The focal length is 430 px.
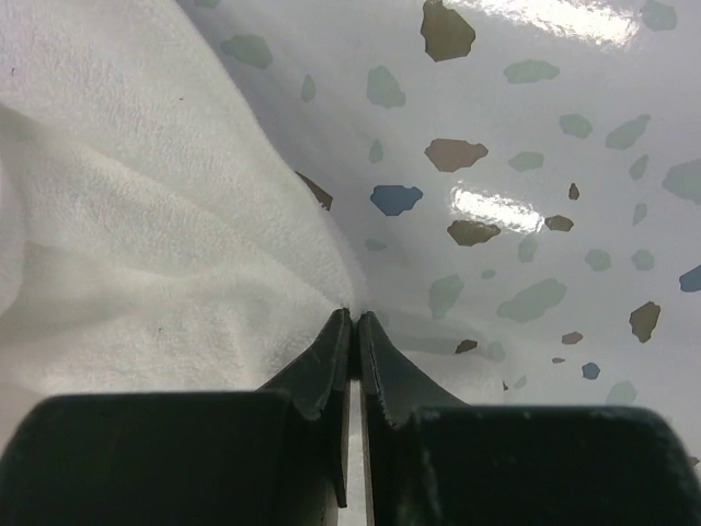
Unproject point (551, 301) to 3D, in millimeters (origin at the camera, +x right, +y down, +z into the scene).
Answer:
(78, 13, 174)

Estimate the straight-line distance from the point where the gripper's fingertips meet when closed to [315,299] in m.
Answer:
0.018

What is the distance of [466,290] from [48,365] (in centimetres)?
18.3

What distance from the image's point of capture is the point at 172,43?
138 millimetres

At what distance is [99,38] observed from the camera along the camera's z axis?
14.1cm

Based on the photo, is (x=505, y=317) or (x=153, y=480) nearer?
(x=153, y=480)

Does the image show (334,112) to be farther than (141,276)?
No

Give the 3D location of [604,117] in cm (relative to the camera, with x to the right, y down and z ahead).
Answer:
(8.1, -5.0, 14.1)

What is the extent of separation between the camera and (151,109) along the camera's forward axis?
14.7cm

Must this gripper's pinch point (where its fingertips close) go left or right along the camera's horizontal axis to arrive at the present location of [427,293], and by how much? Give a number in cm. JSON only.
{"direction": "right", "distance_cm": 3.0}

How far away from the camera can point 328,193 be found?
0.163 m

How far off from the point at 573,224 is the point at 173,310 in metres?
0.159

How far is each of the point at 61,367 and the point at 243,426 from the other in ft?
0.654

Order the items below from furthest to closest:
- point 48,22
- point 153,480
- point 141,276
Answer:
point 141,276
point 48,22
point 153,480

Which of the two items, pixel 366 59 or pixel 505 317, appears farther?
pixel 505 317

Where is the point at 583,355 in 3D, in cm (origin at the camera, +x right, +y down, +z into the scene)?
(9.7, 3.7, 18.5)

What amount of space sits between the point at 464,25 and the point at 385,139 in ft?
0.140

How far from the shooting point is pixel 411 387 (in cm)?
8.3

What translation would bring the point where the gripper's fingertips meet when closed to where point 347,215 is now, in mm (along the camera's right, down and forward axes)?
(-3, -39, 17)

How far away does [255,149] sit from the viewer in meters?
0.145

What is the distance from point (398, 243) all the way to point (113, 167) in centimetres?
11.1

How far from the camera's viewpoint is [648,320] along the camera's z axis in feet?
0.570

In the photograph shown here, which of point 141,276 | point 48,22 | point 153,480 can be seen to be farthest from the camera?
point 141,276

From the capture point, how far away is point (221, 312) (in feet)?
0.560

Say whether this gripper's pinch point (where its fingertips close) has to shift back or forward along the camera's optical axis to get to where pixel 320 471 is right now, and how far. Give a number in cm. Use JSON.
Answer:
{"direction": "back", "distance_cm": 9.5}

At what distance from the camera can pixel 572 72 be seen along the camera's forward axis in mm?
136

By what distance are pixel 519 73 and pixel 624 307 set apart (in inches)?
4.01
